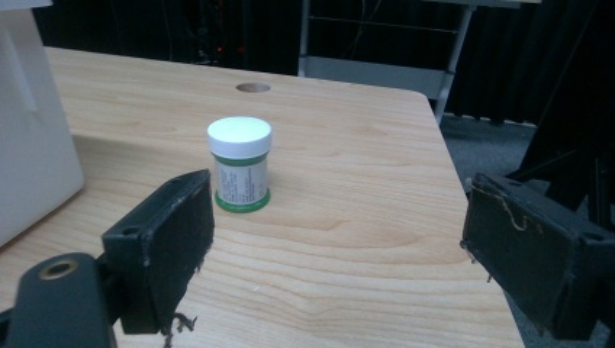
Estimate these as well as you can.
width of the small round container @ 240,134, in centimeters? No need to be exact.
Somewhere near 3 centimeters.
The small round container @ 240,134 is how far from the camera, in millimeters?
Depth: 200 millimeters.
